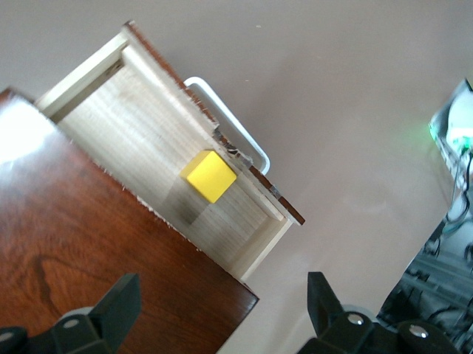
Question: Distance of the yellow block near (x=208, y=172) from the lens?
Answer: 366mm

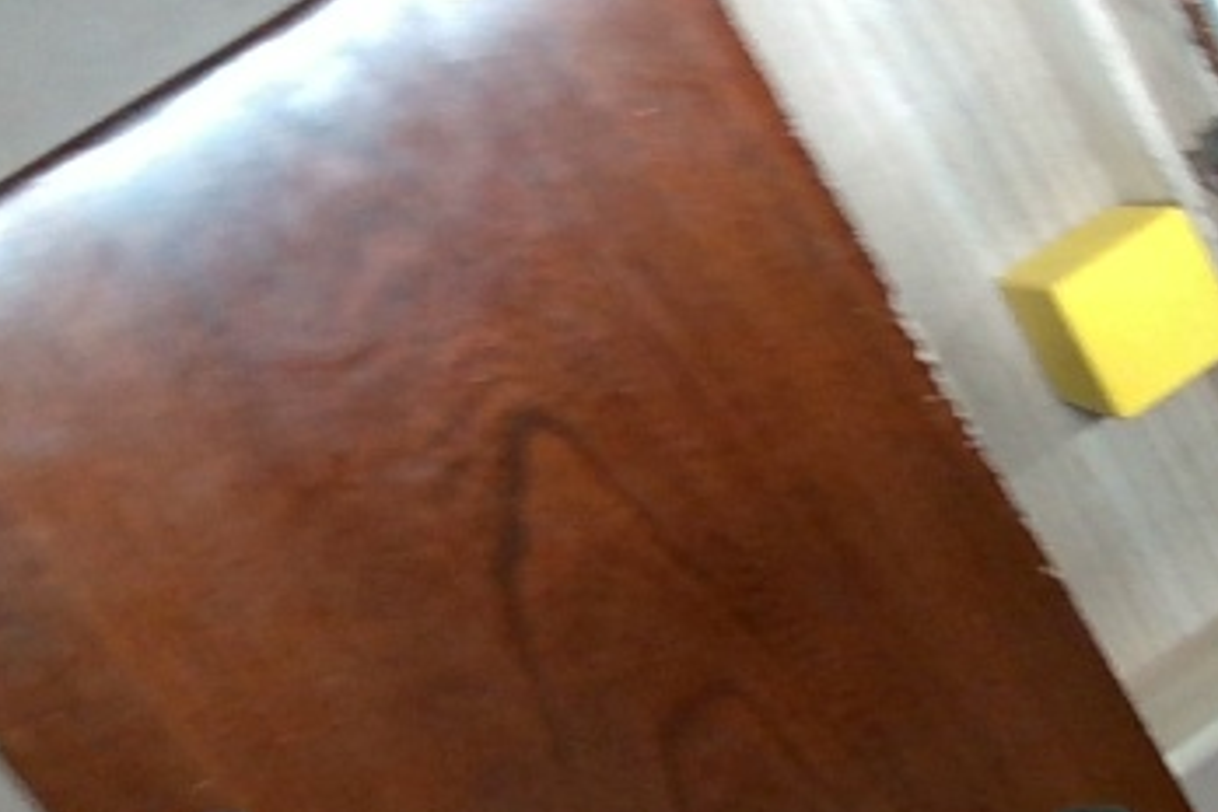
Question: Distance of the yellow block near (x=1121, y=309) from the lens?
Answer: 418mm

